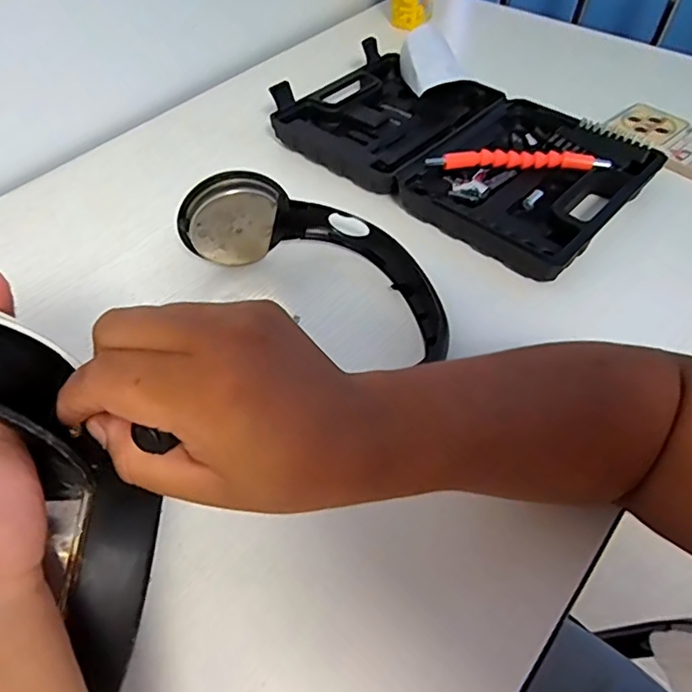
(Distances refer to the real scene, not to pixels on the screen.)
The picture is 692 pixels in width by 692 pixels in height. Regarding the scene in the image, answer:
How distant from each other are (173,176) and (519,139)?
0.368m

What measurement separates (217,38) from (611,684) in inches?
59.15

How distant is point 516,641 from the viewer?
0.326 m

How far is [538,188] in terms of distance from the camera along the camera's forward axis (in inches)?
20.85

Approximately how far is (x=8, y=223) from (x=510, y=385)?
48.2 cm

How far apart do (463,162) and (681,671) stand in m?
0.414

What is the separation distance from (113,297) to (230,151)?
25.7cm

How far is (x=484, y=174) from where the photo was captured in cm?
56.0

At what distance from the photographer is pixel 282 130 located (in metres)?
0.578

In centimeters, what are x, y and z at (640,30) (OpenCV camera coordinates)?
(48.7, -52.5, 94.1)

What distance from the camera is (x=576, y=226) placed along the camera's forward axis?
0.484 m

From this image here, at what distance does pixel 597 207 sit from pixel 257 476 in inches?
19.93

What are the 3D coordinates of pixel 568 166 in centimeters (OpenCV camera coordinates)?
(21.0, -17.1, 54.0)

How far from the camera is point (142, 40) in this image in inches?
56.16

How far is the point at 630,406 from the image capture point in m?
0.291

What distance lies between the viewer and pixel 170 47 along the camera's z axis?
4.692 feet

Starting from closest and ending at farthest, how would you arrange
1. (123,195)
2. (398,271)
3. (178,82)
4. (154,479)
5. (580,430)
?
(154,479)
(580,430)
(398,271)
(123,195)
(178,82)

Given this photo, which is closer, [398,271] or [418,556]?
[418,556]

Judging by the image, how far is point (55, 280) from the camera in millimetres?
467

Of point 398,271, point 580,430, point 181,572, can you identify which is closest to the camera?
point 580,430

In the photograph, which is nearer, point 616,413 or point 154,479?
point 154,479

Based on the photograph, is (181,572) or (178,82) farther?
(178,82)

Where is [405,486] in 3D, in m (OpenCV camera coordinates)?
(0.024, 0.056, 0.231)
